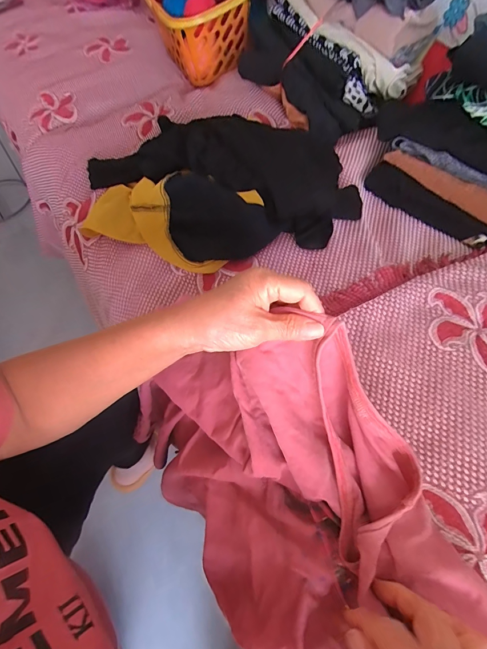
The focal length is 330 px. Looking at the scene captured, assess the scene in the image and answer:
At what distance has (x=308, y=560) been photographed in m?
0.289

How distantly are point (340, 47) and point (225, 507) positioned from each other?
75.6 cm

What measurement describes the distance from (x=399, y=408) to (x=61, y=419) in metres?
0.349

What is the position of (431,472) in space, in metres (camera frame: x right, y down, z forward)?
(0.180, 0.147, 0.325)

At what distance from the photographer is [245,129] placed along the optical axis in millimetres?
505

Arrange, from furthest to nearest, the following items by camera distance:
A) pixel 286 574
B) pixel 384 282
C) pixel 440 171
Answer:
pixel 440 171 > pixel 384 282 > pixel 286 574

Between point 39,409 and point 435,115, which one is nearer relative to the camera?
point 39,409

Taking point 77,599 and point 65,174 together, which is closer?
point 77,599

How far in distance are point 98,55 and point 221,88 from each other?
18.07 inches

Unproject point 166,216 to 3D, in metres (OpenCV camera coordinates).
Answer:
(-0.115, -0.151, 0.481)

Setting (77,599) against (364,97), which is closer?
(77,599)

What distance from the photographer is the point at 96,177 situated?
60.8 cm

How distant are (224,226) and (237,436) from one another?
0.302 metres

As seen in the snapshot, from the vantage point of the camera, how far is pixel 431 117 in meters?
0.582

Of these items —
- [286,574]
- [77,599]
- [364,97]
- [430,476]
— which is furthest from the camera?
[364,97]

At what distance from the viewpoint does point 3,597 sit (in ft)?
0.643

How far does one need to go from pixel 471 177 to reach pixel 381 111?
24.2 cm

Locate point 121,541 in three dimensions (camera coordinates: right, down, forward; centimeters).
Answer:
(-27.7, 49.3, 66.5)

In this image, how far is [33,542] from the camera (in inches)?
9.75

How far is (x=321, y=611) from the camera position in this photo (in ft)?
0.905

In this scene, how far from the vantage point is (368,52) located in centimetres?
61.2

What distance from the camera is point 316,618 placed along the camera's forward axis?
26.8cm

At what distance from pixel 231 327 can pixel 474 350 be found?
0.972 ft
